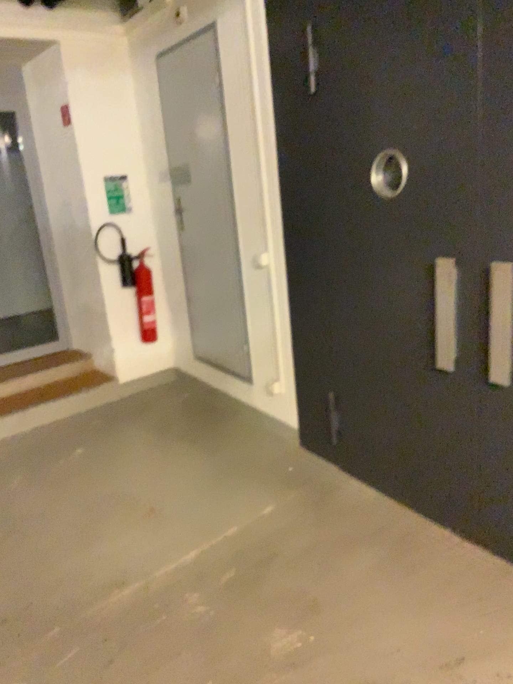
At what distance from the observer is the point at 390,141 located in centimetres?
236

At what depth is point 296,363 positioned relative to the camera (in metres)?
3.31

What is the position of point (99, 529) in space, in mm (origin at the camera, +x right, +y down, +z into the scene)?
(-767, 954, 2826)

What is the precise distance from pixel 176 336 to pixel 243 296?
1.07 metres

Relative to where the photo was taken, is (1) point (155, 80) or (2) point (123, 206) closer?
(1) point (155, 80)

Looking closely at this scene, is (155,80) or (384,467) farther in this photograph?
(155,80)

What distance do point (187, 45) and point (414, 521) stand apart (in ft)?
9.83

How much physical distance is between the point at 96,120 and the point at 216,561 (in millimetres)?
3190

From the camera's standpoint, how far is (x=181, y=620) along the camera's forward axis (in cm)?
218

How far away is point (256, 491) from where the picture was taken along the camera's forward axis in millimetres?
3043

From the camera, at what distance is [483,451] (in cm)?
231

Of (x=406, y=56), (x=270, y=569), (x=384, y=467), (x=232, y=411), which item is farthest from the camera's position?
(x=232, y=411)

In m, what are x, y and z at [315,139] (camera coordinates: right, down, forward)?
(0.29, -0.93, 2.75)

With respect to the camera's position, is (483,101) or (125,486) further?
(125,486)

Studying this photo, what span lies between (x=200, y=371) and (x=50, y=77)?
7.92 ft

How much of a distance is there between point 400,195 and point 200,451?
199cm

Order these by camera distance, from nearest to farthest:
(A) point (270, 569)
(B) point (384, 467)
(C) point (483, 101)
(C) point (483, 101), (A) point (270, 569), (B) point (384, 467)

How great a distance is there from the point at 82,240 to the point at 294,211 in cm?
219

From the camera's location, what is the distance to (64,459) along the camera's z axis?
360 centimetres

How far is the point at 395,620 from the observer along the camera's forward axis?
2.08m

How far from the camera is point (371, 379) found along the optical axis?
278 cm

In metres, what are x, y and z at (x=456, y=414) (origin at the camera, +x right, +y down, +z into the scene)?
(0.83, 0.33, 2.38)

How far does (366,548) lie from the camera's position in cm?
250
